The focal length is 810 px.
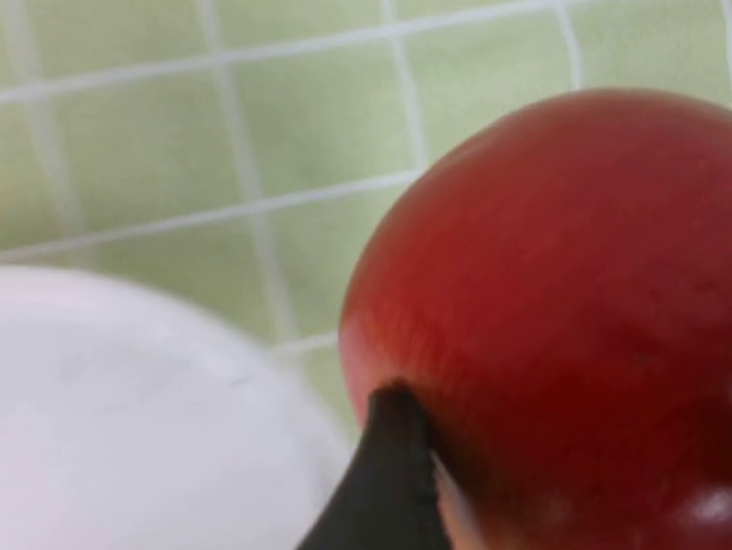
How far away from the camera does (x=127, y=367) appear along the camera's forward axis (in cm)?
21.2

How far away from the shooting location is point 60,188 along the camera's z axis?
0.213 meters

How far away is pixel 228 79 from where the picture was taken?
0.218m

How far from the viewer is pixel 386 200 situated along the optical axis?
22.4 centimetres

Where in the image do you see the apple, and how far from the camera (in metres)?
(577,341), 0.094 metres

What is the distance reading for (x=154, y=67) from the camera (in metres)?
0.216

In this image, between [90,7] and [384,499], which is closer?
[384,499]

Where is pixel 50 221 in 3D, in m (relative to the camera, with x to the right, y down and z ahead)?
(-0.083, -0.014, 0.212)

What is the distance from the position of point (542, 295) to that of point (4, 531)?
0.573ft

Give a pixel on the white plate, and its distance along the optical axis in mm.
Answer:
(82, 436), 212 mm

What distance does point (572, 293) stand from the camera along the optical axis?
0.314ft

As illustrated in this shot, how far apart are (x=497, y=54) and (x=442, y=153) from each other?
0.032 metres

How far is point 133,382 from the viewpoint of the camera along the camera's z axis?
0.213 meters

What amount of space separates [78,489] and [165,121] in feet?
0.330

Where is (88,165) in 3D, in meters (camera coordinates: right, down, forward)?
(-0.073, -0.029, 0.214)

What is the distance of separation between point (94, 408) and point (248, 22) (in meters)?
0.111

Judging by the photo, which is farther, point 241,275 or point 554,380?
point 241,275

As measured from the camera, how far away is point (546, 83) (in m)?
0.230
